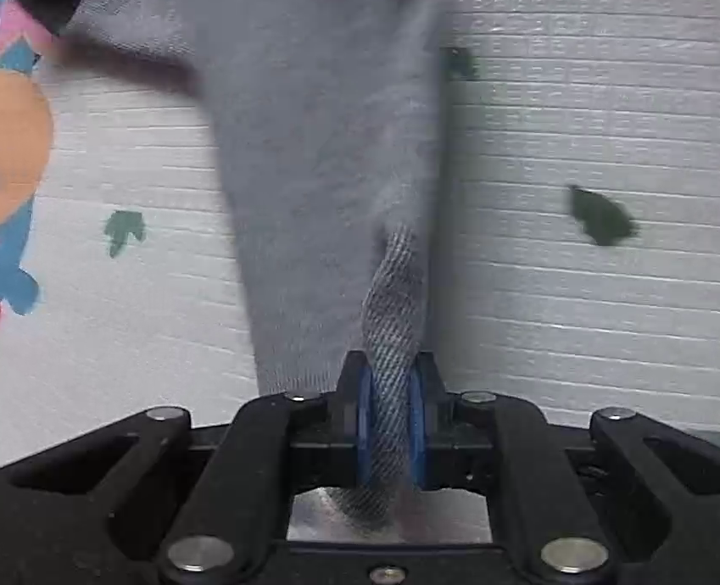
### How far off is the grey garment at (293,83) from whoever took this picture?
0.208 m

### I wonder if point (186,87) is further away from the camera than the cartoon-printed play mat at (681,33).
yes

### From the camera, how far is point (602,132)?
0.186 m

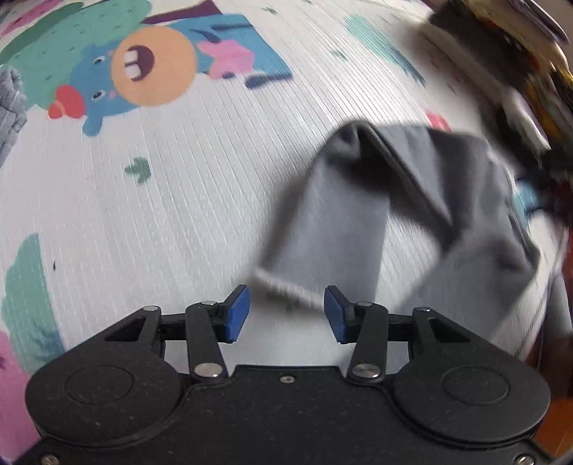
### How far off is the mat at (160,200) from whoever took this picture?
0.186 m

### I wonder if point (281,109) is further away from the camera than point (183,189).
yes

### From the camera, how far is point (404,240)?
0.234 m

